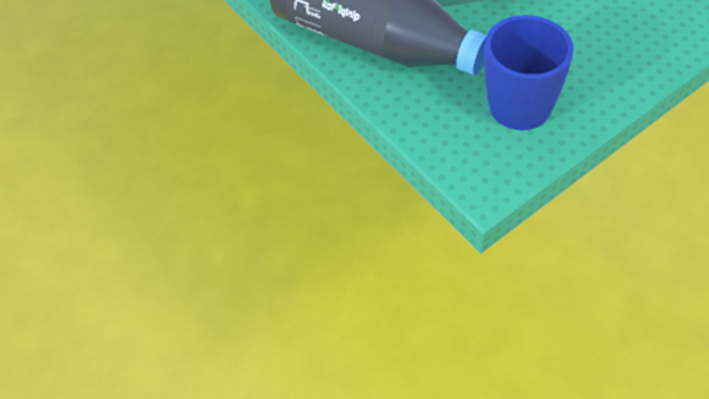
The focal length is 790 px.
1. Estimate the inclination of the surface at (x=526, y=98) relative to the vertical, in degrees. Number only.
5
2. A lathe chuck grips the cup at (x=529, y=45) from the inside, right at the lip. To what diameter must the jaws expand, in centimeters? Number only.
5.3
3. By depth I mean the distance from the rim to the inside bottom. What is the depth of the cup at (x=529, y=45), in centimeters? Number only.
5.9
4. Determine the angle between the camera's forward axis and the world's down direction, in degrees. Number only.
34
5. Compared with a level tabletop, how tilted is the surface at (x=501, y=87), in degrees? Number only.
85
